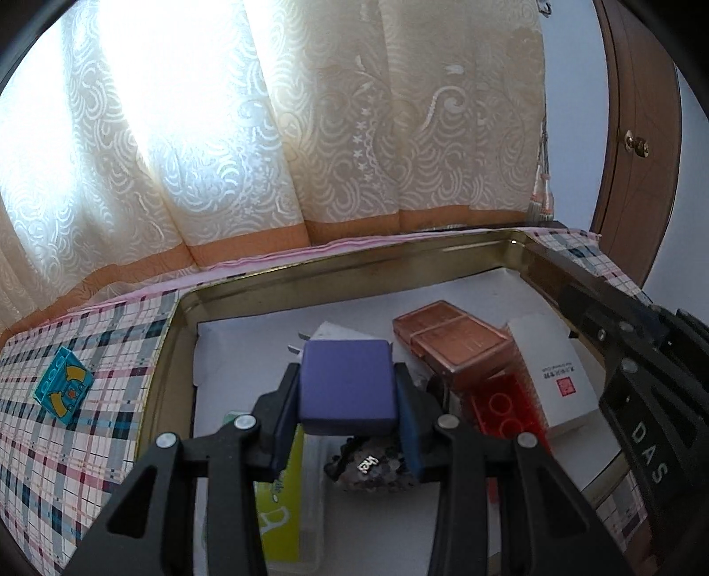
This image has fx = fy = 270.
[request] Between the spot at pixel (x=126, y=203) and the copper-coloured case seen at (x=452, y=339), which is further from where the shot was taken?
a. the spot at pixel (x=126, y=203)
b. the copper-coloured case seen at (x=452, y=339)
[reply] a.
[request] Of the gold metal tray seen at (x=448, y=259) and the purple block seen at (x=346, y=383), which lies nearer to the camera?
a. the gold metal tray
b. the purple block
[reply] b.
[request] The white carton seen at (x=554, y=375) and the green-labelled flat pack seen at (x=284, y=510): which one is nearer to the camera?
a. the green-labelled flat pack
b. the white carton
[reply] a.
[request] Depth check: which is nearer the camera, the red box seen at (x=505, y=410) or the spot at pixel (x=138, y=398)?
a. the red box seen at (x=505, y=410)
b. the spot at pixel (x=138, y=398)
[reply] a.
[request] What's the camera depth reading for the spot at pixel (x=488, y=289)?
a. 31.7 inches
b. 20.2 inches
c. 12.9 inches
d. 8.2 inches
[reply] d.
[request] Say the depth of the spot at pixel (x=341, y=493).
a. 8.6 inches
b. 4.4 inches
[reply] b.
